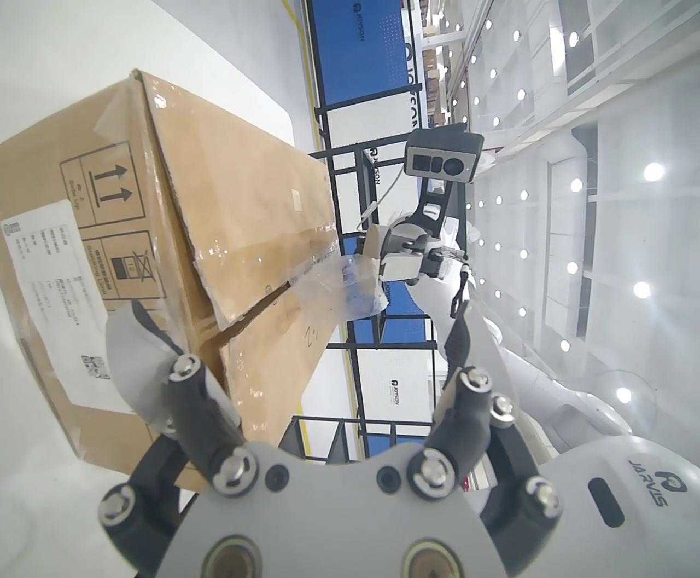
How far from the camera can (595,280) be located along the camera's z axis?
4184 millimetres

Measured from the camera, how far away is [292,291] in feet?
0.764

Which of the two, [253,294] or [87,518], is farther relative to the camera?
[87,518]

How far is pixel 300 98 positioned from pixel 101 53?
8.781 feet

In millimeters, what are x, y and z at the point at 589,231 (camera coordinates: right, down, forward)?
(4312, -1055, 4162)

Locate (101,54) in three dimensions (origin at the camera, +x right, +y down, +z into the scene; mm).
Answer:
(-220, -226, 218)

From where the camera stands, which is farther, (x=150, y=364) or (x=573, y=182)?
(x=573, y=182)

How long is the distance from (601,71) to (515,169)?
2.165 metres

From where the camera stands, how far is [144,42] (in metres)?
0.261

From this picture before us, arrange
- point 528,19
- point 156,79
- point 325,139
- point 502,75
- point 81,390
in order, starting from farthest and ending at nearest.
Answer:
point 502,75
point 528,19
point 325,139
point 81,390
point 156,79

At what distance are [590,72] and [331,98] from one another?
13.301ft

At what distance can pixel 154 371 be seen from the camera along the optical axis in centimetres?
7.5

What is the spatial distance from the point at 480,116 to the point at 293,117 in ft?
14.441

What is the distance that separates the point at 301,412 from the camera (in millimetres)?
2151

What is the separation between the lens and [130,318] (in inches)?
3.17

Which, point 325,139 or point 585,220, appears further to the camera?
point 585,220

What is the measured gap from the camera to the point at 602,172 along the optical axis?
396.6 centimetres

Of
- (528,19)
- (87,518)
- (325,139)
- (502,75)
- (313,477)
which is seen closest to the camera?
(313,477)

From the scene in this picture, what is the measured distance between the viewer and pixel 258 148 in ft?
0.615

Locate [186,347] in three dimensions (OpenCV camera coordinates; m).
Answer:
(-0.073, 0.026, 0.127)

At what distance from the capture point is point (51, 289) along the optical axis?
141mm

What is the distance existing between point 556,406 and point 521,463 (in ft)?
1.817

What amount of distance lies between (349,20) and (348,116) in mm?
891
